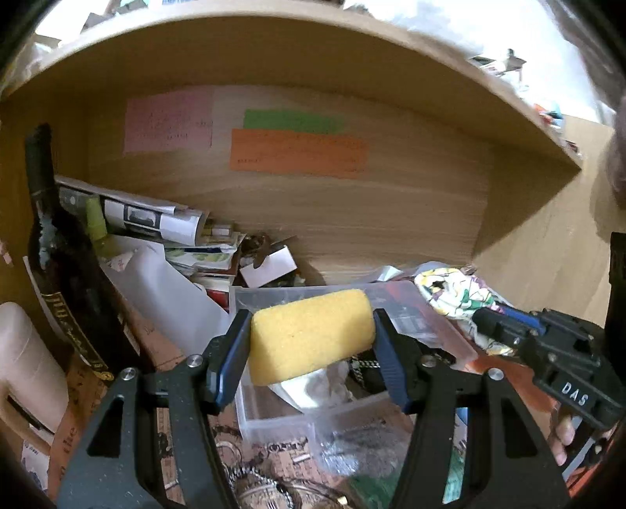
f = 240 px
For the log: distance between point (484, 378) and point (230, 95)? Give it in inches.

14.9 in

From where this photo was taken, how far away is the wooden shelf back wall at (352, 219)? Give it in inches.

15.6 in

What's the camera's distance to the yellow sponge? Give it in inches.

4.0 in

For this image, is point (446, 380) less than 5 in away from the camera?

yep

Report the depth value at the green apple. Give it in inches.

green apple not found

